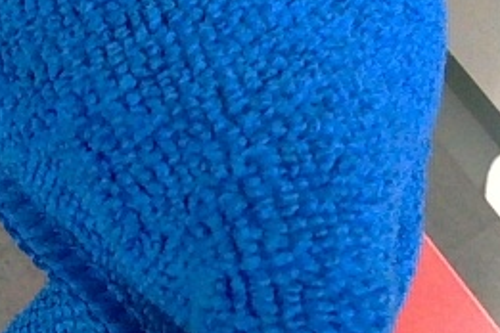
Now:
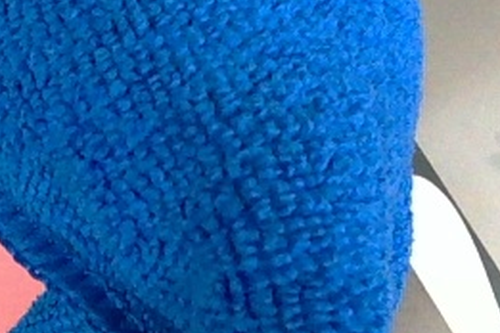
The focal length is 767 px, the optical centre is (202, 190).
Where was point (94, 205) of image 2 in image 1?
moved
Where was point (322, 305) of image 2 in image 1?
moved
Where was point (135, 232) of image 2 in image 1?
moved
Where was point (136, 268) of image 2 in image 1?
moved
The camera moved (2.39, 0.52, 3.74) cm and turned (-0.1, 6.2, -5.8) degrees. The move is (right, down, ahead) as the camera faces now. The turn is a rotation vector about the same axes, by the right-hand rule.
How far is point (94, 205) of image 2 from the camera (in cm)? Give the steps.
In image 1: it moved, so can't triangulate
Estimated depth ≈ 8.8 cm
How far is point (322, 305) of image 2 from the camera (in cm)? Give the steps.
In image 1: it moved, so can't triangulate
Estimated depth ≈ 7.4 cm
